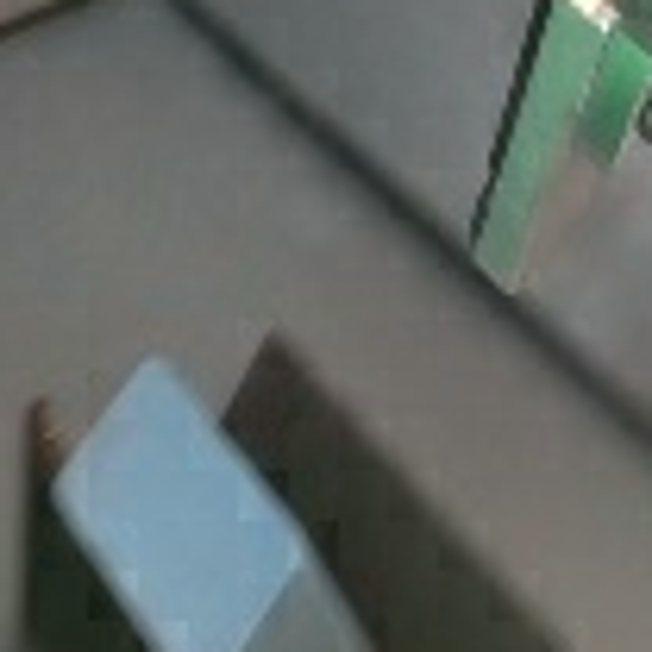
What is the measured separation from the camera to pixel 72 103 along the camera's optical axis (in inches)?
17.42

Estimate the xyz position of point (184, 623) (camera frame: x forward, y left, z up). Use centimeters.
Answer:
(20.1, 2.9, -4.5)

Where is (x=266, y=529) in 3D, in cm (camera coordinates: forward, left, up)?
(20.4, 1.2, -3.1)

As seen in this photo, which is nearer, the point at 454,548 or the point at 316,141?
the point at 454,548

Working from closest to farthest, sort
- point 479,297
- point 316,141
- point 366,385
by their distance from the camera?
point 366,385 → point 479,297 → point 316,141

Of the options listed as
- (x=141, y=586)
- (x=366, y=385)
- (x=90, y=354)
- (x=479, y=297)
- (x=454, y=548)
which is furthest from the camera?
(x=479, y=297)

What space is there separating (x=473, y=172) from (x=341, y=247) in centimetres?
6.2

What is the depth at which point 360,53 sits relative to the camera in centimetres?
46.0

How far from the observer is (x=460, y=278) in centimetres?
43.6

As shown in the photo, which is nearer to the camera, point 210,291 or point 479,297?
point 210,291

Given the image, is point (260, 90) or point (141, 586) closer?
point (141, 586)

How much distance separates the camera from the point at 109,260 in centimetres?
39.2

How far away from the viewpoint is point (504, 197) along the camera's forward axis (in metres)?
0.128

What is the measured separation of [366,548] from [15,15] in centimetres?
26.9

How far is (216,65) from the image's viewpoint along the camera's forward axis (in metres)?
0.487

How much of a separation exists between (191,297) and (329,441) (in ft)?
0.306

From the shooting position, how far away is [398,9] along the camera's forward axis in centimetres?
45.8

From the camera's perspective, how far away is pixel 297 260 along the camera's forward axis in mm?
418

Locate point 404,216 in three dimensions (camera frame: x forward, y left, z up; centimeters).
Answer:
(45.1, -3.5, 3.8)

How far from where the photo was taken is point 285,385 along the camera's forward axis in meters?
0.332

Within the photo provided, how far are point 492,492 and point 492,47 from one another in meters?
0.154

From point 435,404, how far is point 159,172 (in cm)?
14.2

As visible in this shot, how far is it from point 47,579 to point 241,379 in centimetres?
9.2
